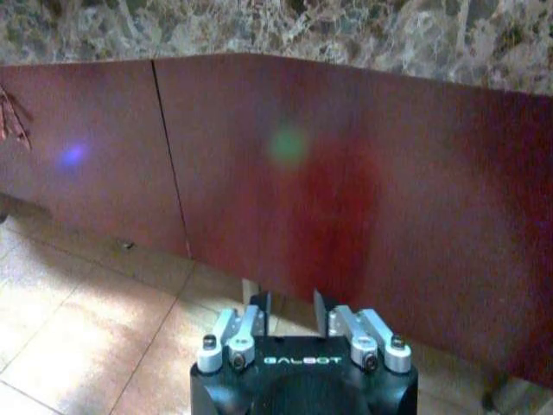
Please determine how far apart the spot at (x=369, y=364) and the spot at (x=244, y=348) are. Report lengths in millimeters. It comes to 55 mm.
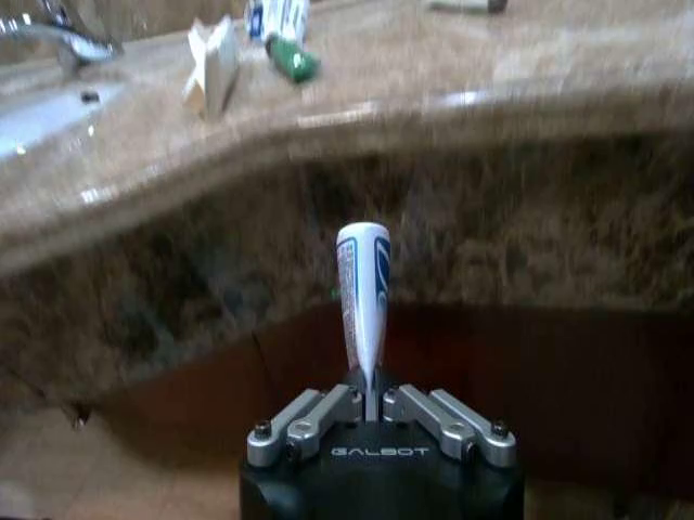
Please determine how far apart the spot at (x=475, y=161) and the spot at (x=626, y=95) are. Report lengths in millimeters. It comes to 121 mm.
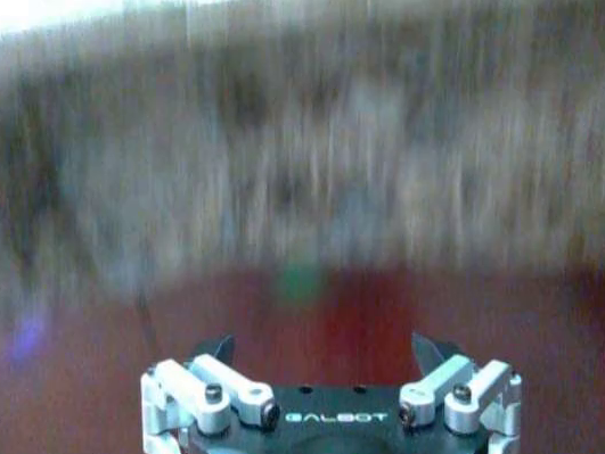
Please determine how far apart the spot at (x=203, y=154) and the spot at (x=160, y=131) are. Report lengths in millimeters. It comes to 43 mm.
